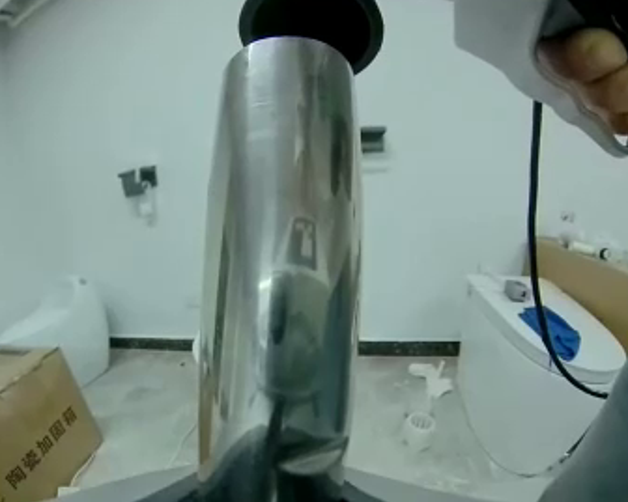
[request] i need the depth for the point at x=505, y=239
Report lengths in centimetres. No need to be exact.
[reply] The point at x=505, y=239 has a depth from the camera of 140 cm.
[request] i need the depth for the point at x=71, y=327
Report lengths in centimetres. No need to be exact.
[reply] The point at x=71, y=327 has a depth from the camera of 109 cm.
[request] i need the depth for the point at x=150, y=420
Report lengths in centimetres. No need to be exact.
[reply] The point at x=150, y=420 has a depth from the camera of 92 cm.
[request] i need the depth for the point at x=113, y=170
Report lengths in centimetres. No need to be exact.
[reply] The point at x=113, y=170 has a depth from the camera of 134 cm.
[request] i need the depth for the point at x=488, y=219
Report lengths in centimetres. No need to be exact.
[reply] The point at x=488, y=219 has a depth from the camera of 138 cm.
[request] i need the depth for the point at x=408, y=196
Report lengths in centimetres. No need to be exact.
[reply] The point at x=408, y=196 has a depth from the camera of 137 cm.
